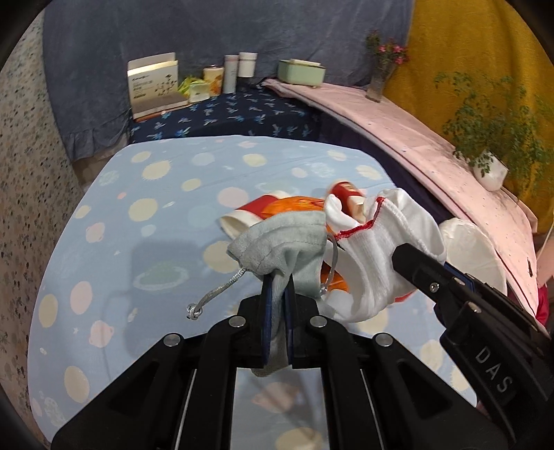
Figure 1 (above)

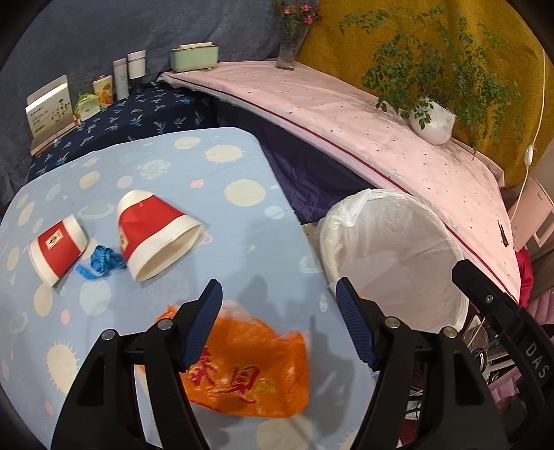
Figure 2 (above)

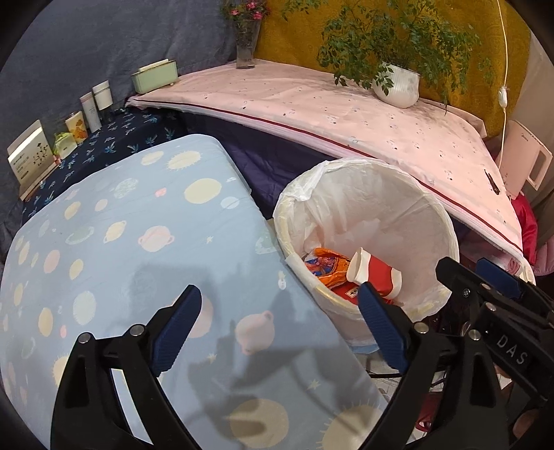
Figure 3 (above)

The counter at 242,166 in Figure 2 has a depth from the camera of 31.9 cm.
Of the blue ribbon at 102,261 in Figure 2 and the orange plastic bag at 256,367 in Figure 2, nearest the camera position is the orange plastic bag.
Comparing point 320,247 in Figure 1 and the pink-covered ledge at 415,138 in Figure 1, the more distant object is the pink-covered ledge at 415,138 in Figure 1.
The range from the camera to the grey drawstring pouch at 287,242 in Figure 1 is 11.7 cm.
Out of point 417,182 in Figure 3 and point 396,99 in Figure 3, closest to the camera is point 417,182 in Figure 3.
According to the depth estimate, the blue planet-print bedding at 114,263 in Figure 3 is 20.6 cm from the camera.
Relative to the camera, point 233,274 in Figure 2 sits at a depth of 20.8 cm.
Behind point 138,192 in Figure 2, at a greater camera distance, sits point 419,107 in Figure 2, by 27.6 cm.
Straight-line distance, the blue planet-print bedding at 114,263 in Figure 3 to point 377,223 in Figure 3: 42.8 cm.
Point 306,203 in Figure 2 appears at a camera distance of 72.6 cm.
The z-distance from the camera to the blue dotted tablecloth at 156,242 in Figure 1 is 25.3 cm.
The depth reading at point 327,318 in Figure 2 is 19.0 cm.
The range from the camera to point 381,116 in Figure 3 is 43.7 cm.
